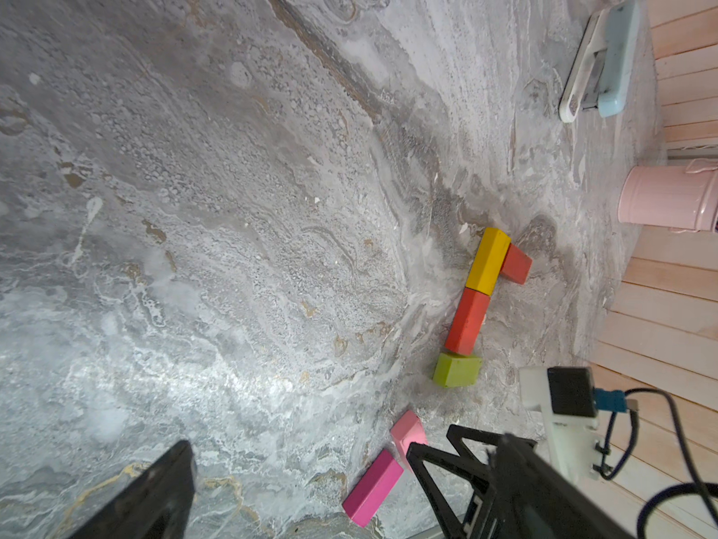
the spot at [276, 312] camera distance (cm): 18.7
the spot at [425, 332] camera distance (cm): 28.8
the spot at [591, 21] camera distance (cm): 33.4
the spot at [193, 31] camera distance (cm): 13.2
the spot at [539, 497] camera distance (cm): 7.7
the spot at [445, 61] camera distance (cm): 22.7
